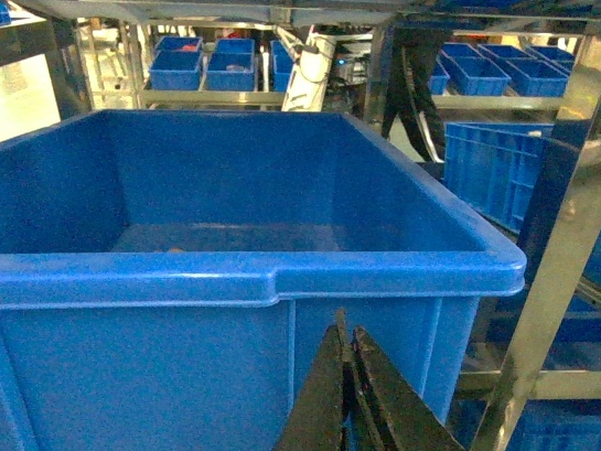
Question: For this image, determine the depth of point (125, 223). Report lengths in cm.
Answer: 65.3 cm

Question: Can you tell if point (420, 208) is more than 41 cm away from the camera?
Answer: no

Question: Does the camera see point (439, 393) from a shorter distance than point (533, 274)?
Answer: yes

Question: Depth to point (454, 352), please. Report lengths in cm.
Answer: 22.5 cm

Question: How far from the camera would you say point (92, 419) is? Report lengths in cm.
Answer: 22.3 cm

